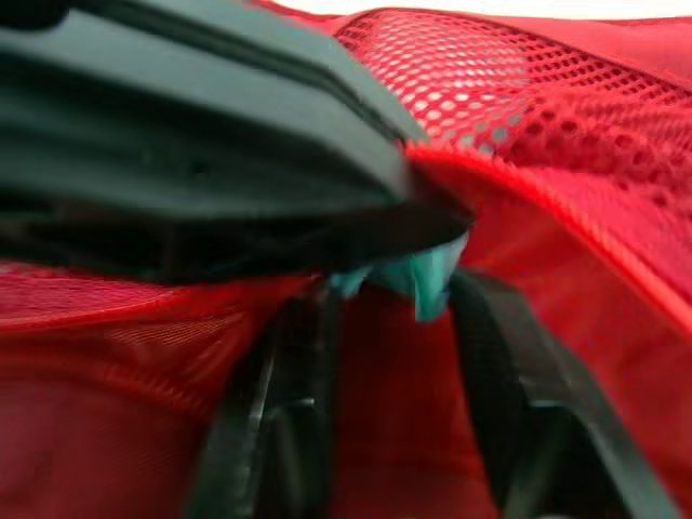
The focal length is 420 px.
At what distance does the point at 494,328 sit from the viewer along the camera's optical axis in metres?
0.068

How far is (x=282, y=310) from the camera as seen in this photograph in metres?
0.078

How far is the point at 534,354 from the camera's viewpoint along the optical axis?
0.205ft

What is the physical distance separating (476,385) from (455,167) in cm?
3.8

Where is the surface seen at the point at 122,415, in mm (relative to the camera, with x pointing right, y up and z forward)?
(-44, -31, 83)

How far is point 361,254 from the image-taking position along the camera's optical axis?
64 millimetres

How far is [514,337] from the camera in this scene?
65 mm

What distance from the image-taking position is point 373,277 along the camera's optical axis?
0.091 metres

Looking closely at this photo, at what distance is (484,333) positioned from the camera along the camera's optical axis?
0.070 meters

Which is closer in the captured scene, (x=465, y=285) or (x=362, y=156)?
(x=362, y=156)

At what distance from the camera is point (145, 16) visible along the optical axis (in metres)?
0.050

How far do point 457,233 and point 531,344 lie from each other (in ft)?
0.069

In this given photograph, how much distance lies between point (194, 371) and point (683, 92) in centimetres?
14.1

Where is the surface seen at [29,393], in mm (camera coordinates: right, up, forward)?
(-61, -26, 80)

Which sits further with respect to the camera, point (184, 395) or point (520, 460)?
point (184, 395)

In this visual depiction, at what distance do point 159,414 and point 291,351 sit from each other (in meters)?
0.038

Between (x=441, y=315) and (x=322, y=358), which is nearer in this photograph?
(x=322, y=358)

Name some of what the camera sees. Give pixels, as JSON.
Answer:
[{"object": "red mesh pouch", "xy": [518, 98]}]
